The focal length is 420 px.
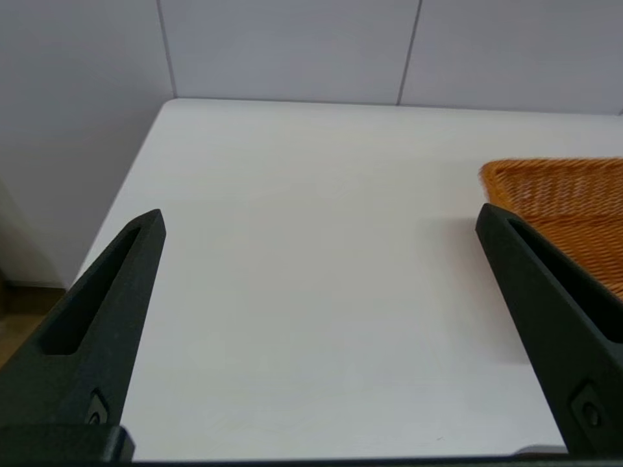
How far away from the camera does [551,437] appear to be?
0.368 m

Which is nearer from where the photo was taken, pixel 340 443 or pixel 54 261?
pixel 340 443

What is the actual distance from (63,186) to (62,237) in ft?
0.601

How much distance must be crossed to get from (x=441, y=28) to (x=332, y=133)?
0.764 ft

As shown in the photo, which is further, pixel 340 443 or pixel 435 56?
pixel 435 56

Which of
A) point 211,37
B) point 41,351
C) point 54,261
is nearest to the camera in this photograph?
point 41,351

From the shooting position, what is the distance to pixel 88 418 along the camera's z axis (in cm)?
7.0

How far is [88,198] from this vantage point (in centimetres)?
91.4

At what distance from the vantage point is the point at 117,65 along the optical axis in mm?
690

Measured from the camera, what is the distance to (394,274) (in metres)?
0.485

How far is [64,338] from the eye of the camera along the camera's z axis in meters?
0.079

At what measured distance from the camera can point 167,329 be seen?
41.1 cm

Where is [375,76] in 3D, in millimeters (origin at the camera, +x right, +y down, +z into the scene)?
(107, -264, 713)

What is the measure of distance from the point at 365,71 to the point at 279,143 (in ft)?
0.656

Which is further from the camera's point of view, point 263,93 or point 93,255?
point 263,93

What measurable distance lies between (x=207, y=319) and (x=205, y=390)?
76 mm

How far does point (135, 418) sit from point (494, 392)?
325 mm

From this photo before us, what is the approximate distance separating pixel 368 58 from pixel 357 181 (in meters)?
0.232

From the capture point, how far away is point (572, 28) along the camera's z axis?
0.668 m

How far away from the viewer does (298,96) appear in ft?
2.414

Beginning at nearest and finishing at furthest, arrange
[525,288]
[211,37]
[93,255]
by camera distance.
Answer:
[525,288], [93,255], [211,37]

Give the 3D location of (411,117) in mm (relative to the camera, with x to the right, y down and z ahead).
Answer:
(173, -200, 733)

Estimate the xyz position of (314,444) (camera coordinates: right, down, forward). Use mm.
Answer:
(2, 177, 347)
